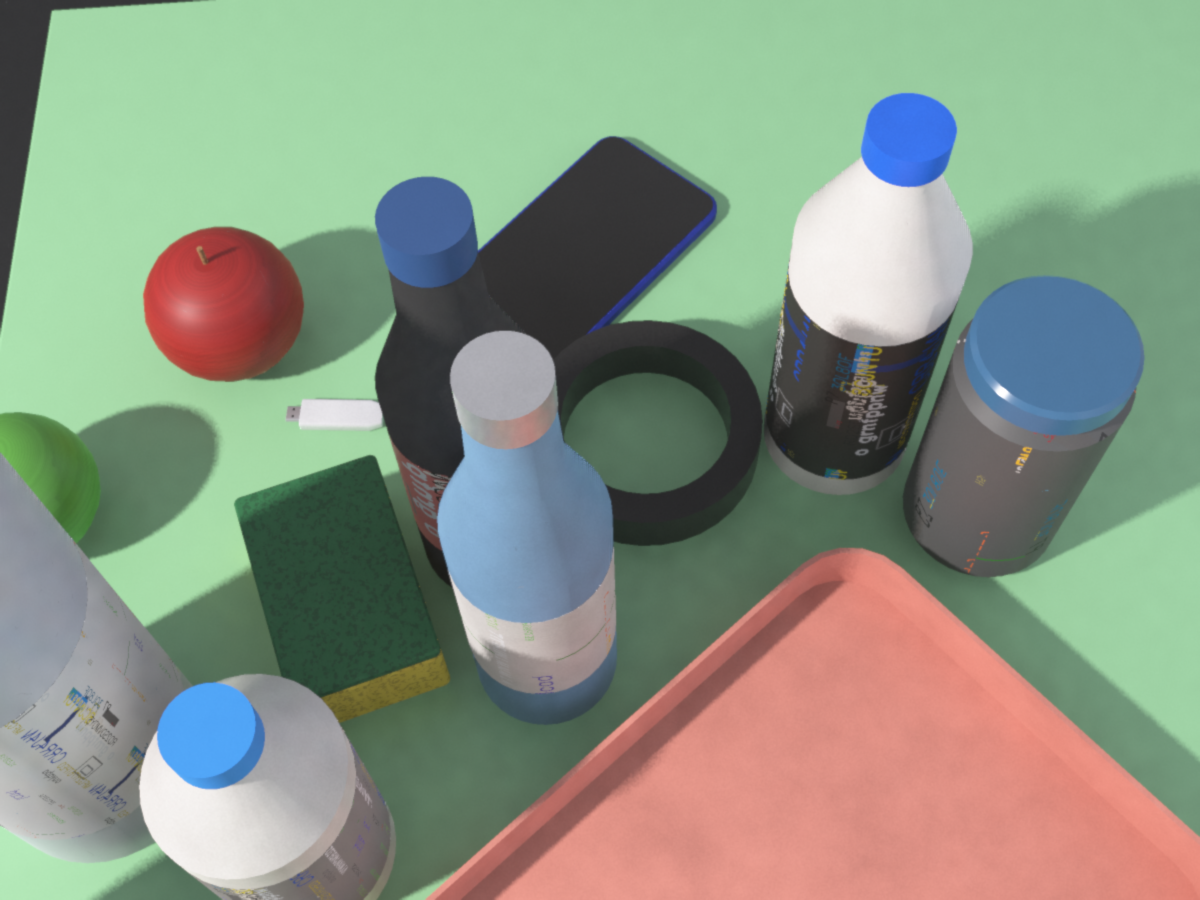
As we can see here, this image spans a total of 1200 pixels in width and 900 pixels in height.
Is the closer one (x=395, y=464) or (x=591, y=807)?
(x=591, y=807)

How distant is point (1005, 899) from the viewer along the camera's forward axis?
0.557m

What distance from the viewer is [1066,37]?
2.538ft

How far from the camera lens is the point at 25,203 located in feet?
2.412

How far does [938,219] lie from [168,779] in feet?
1.049

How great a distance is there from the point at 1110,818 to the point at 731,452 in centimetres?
21.5

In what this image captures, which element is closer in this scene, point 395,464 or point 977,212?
point 395,464

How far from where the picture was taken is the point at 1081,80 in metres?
0.759

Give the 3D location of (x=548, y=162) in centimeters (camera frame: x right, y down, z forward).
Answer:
(-2.7, -14.9, 74.0)

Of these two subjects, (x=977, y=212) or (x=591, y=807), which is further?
(x=977, y=212)

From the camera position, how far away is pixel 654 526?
2.029ft

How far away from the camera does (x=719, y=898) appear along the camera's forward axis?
1.837 ft

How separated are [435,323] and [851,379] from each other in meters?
0.181

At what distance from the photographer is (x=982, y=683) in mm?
596

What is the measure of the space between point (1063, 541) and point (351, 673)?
0.314 metres

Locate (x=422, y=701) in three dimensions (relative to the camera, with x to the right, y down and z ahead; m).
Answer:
(-0.075, 0.106, 0.604)

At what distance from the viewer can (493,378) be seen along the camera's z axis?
0.408m
